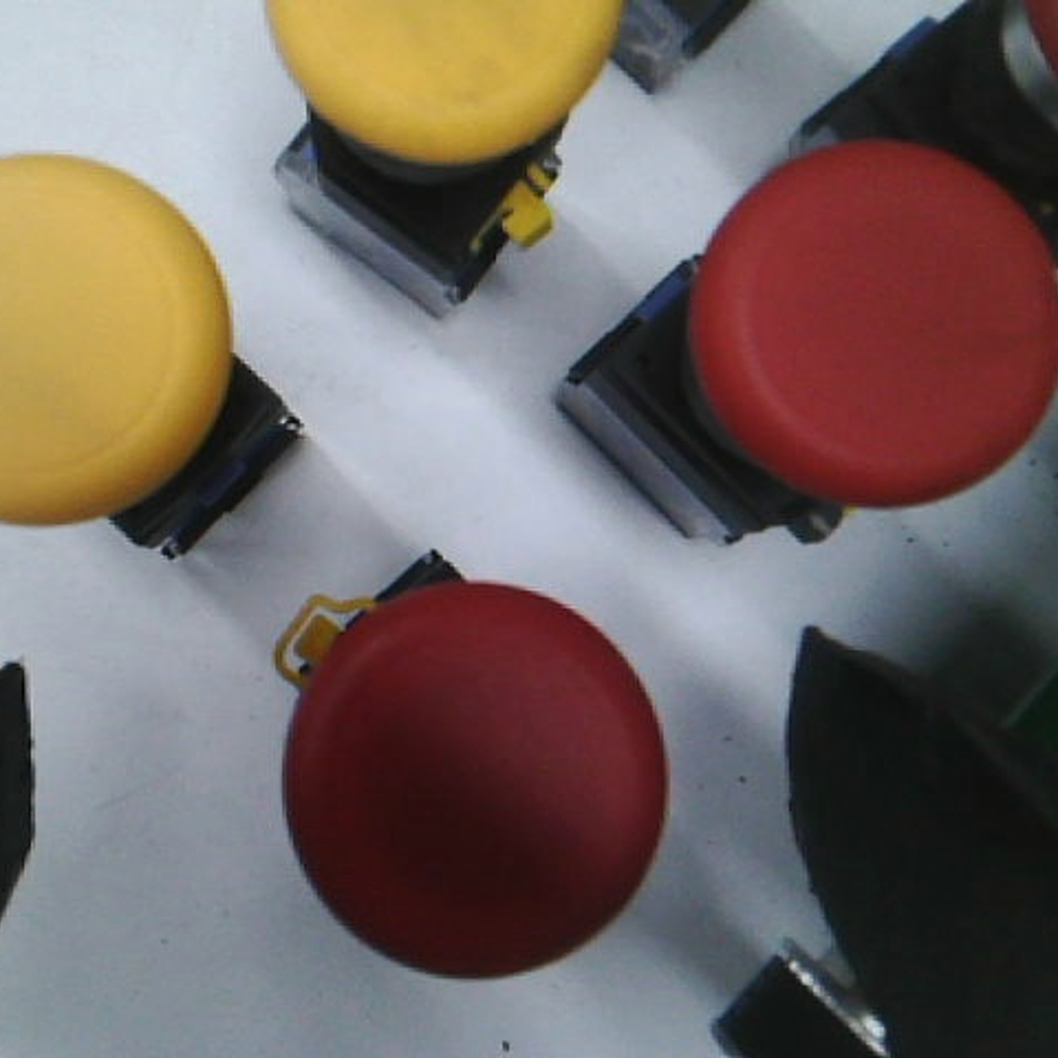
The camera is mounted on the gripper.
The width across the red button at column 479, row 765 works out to 3.8 centimeters.
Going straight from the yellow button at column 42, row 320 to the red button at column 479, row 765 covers 6.1 centimeters.
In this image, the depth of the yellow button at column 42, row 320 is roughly 10.7 centimeters.
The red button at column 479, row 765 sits 10.6 centimeters from the camera.
